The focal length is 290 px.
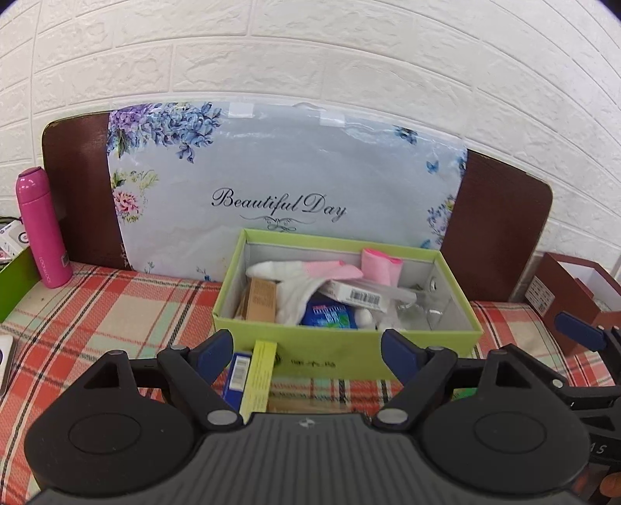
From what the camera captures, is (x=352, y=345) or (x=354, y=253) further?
(x=354, y=253)

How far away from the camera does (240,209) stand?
0.37 metres

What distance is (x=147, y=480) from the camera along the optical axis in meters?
0.04

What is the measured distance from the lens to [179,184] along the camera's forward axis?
1.120 feet

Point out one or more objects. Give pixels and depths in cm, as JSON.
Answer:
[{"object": "red plaid tablecloth-covered counter", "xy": [117, 307], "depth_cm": 34.1}, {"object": "white embossed brick-pattern wall", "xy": [349, 77], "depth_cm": 29.8}, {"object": "blue packet", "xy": [330, 316], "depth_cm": 30.2}, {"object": "yellow carton", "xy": [259, 377], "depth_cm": 22.9}, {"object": "tan carton", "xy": [262, 299], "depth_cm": 31.4}, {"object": "barcoded carton", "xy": [359, 296], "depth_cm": 30.5}]

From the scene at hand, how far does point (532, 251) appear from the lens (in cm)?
40.8

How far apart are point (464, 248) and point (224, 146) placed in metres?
0.38

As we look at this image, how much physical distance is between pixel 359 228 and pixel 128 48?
1.373 ft

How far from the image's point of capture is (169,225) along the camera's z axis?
376 millimetres

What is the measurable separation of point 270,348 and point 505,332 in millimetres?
383

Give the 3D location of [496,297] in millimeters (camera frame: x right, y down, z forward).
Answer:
(364, 67, 463)

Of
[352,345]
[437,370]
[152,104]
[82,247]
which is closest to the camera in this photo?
[437,370]

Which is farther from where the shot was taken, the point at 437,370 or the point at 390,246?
the point at 390,246

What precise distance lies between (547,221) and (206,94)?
1.986ft

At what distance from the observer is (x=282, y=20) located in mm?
254

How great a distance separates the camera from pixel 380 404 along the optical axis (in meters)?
0.28

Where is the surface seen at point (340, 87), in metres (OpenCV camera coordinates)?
(0.042, -0.215, 0.305)

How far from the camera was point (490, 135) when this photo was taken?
0.33 m
